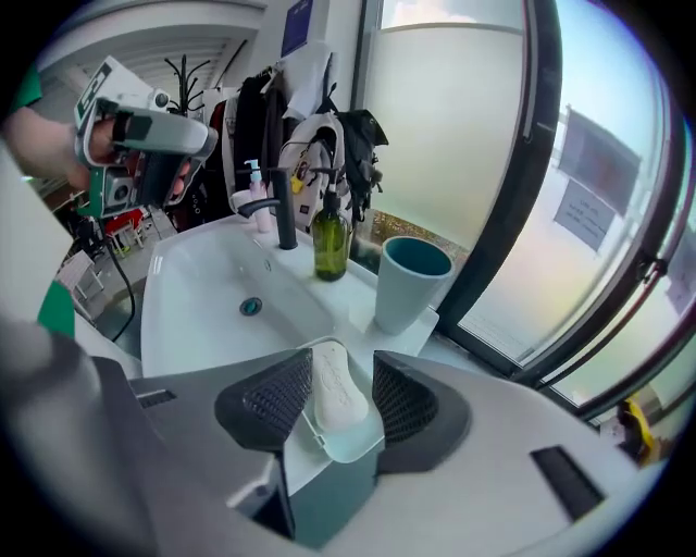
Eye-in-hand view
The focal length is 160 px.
true distance the spot at pixel 321,135 to the black faucet at 284,212 (centimetres) ... 42.7
the spot at pixel 288,363 camera range (centimetres) ... 8.3
measured depth of the teal cup (centimetres) ... 15.0
straight-line distance the white sink at 208,295 to the spot at pixel 252,302 (centimetres) ... 14.0
